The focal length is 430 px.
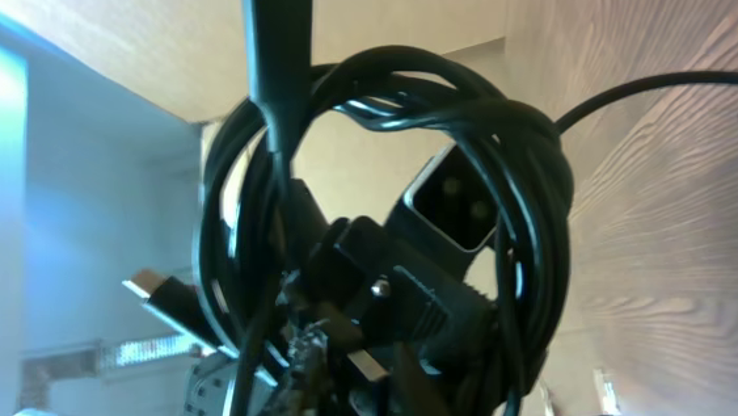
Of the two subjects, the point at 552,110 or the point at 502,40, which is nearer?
the point at 552,110

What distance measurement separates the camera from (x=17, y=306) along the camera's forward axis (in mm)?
2093

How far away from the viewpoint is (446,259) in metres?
0.207

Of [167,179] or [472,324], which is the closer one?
[472,324]

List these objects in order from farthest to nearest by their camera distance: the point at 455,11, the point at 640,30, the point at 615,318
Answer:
the point at 455,11 > the point at 615,318 > the point at 640,30

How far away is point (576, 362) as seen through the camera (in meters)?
0.785

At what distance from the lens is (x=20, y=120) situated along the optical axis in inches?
83.57

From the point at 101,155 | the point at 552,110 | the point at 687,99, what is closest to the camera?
the point at 687,99

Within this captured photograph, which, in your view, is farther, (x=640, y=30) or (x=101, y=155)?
(x=101, y=155)

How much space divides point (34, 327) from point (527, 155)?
279.2cm

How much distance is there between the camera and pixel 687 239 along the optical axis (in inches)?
14.07

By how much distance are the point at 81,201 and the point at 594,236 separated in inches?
108.83

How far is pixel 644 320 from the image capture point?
1.683ft

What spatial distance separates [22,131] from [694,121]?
2726 millimetres

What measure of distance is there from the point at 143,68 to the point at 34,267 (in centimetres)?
202.8

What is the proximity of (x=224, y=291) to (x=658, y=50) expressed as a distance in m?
0.361

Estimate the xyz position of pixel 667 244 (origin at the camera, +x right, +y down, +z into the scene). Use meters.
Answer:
(0.280, 0.034, 0.396)

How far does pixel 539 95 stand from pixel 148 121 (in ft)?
9.419

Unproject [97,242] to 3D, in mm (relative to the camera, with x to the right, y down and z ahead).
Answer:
(-1665, 209, 2594)

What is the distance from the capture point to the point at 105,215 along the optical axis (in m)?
2.653

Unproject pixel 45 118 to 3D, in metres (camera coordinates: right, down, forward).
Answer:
(-1.752, -0.483, 2.275)

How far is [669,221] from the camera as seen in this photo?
0.380 m

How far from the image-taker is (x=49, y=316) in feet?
7.408
